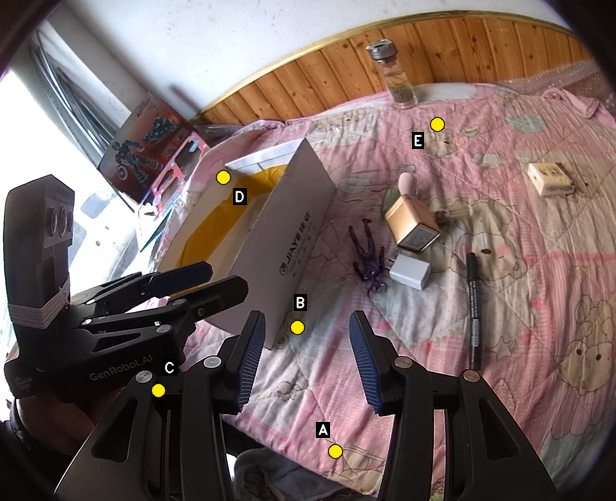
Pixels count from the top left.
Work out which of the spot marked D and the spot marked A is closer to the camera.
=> It's the spot marked A.
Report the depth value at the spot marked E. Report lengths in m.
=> Depth: 0.392 metres.
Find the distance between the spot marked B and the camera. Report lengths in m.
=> About 0.315 metres.
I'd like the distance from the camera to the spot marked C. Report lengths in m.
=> Looks like 0.062 metres.
